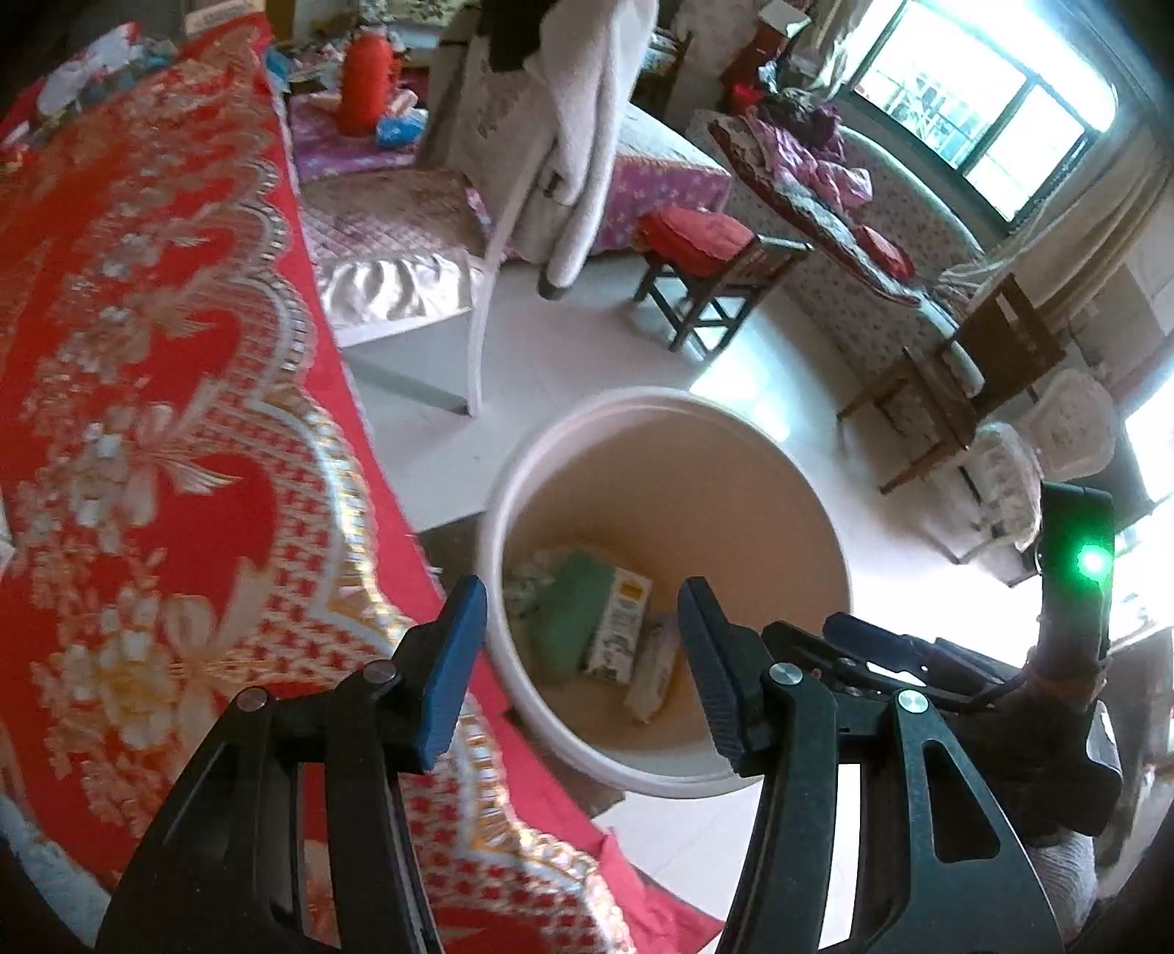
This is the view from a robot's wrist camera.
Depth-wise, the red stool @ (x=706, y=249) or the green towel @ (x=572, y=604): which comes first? the green towel
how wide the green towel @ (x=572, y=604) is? roughly 6.4 centimeters
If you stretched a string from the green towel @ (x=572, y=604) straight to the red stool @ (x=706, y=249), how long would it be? roughly 108.7 centimeters
